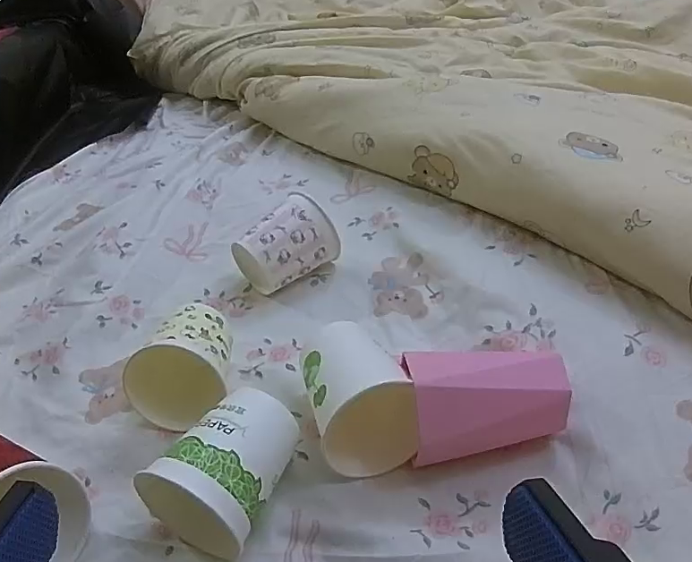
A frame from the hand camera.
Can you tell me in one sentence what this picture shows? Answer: Several paper cups and a pink faceted object lie on a floral white sheet, with a cream bear-print cover behind them and gripper tips at the bottom edge.
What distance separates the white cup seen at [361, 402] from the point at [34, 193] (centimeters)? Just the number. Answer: 56.4
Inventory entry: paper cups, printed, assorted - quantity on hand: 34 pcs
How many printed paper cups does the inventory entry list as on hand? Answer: 34 pcs
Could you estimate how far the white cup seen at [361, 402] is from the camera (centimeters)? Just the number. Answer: 28.7
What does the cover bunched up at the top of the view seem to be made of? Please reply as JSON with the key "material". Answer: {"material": "fabric"}
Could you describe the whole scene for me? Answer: A handful of disposable cups with different printed designs lie on their sides on a white sheet patterned with pink flowers and bears, next to a pink angular object. A cream cover with little cartoon prints is folded back across the top, and something black and shiny sits in the upper left corner. Two dark gripper tips with blue textured pads poke in from the bottom.
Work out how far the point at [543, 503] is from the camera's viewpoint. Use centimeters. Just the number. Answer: 10.1
